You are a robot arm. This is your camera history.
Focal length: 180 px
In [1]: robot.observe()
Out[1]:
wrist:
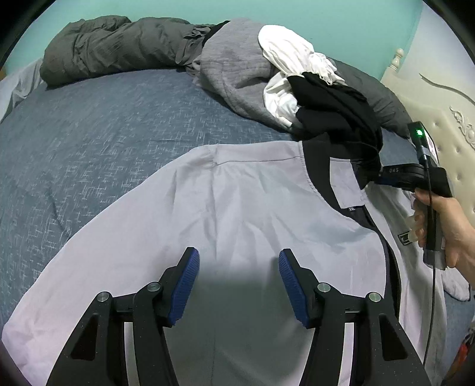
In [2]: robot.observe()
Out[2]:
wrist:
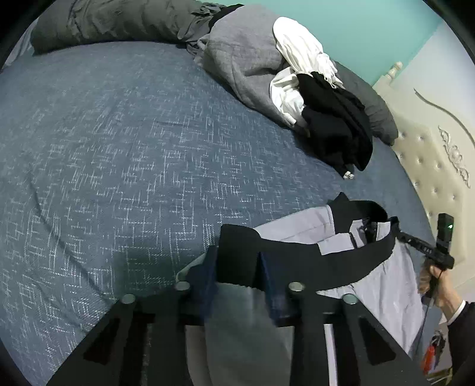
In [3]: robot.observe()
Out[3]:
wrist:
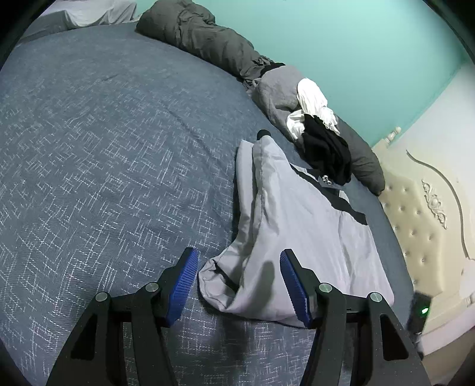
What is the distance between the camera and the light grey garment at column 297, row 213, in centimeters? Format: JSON {"estimate_cm": 21.8}
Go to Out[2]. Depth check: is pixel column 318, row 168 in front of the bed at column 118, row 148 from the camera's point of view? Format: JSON {"estimate": false}
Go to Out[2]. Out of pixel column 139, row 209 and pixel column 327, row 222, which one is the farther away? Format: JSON {"estimate": "pixel column 327, row 222"}
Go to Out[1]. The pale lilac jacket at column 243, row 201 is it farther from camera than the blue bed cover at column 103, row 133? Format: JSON {"estimate": false}
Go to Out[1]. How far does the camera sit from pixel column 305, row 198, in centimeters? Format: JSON {"estimate_cm": 20.2}
